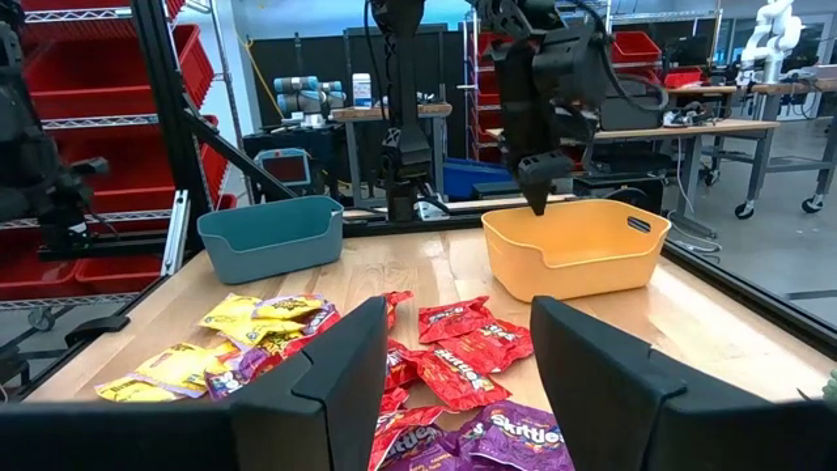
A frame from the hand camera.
Would someone be mistaken to describe the dark teal plastic bin @ column 285, row 229 as bigger than the red packet @ column 454, row 319?
Answer: No
If a laser pointer held at the yellow packet @ column 126, row 390 put its dot on the red packet @ column 454, row 319, in which direction across the image was it shining, right or left?
Answer: Right
Is it false that the red packet @ column 454, row 319 is smaller than the dark teal plastic bin @ column 285, row 229 in real life?
Answer: No
In a top-to-bottom list of what's in the photo, would the red packet @ column 454, row 319 be placed after the yellow packet @ column 126, row 390?
Answer: No
Claim one: the red packet @ column 454, row 319 sits left of the yellow packet @ column 126, row 390. Claim two: the red packet @ column 454, row 319 sits right of the yellow packet @ column 126, row 390. Which claim is true, the second claim or the first claim?
Answer: The second claim
